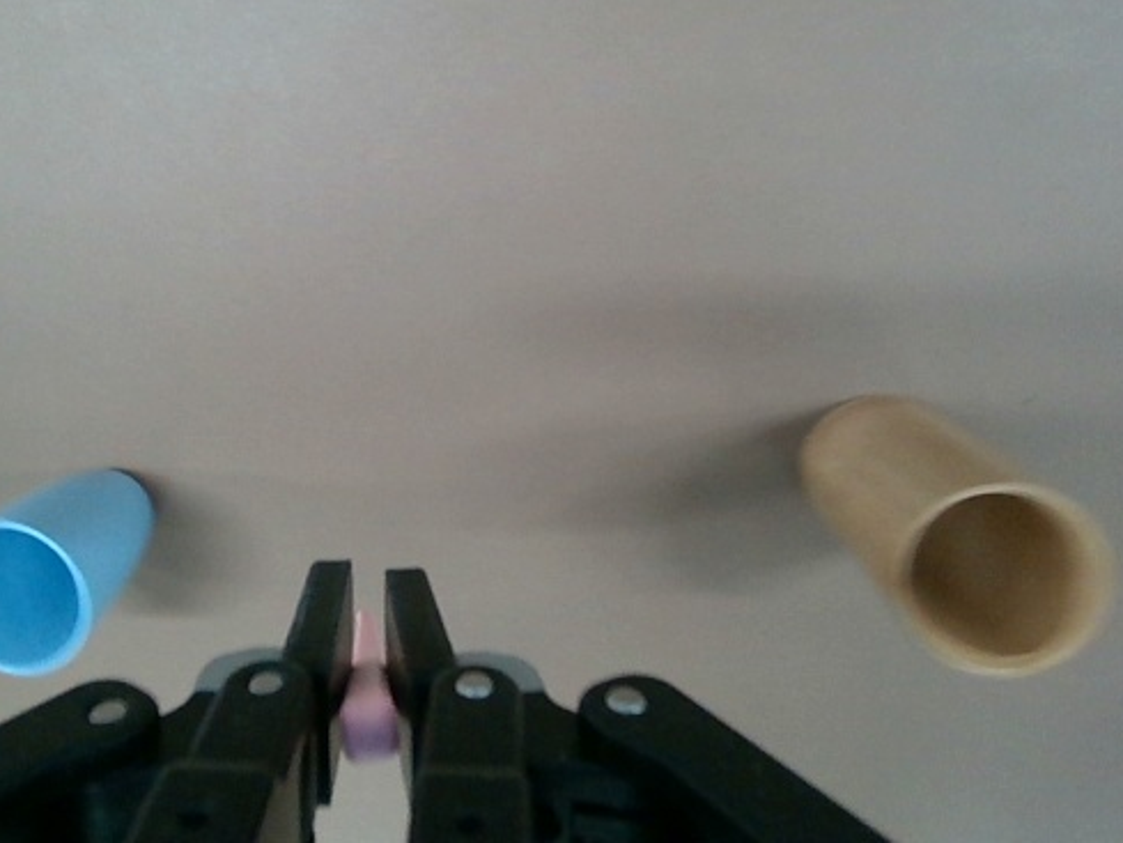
[request] Can the hand, opened 4 cm, get around the tan-brown holder at (993,561)?
[reply] No
[request] Depth estimate for the tan-brown holder at (993,561), please. Give it in cm. Digits only.
[reply] 38.7
[request] The blue cup at (24,579) — depth, in cm? Digits only.
[reply] 47.8
[request] how long is the tan-brown holder at (993,561) actually, not in the image
Give it in cm. Digits only.
[reply] 14.4
